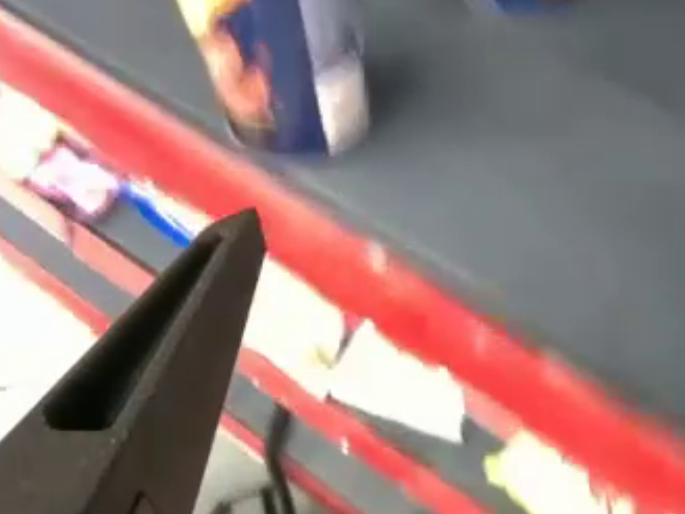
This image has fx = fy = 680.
Give an estimate of the distance between the spot at <561, 379> and the spot at <673, 257>. (Unit: cm) Answer in JSON.
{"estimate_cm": 7.0}
Give an estimate of the distance between the spot at <425, 130> and the spot at <459, 88>. (Unit: cm) Answer in JSON.
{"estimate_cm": 2.9}
Give an estimate of the distance between the spot at <248, 84> and the spot at <348, 152>. (Unit: cm) Answer in JSON.
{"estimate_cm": 5.8}
Next: the spot at <419, 163> or the spot at <673, 257>, which is closer to the camera? Answer in JSON.
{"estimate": "spot at <673, 257>"}
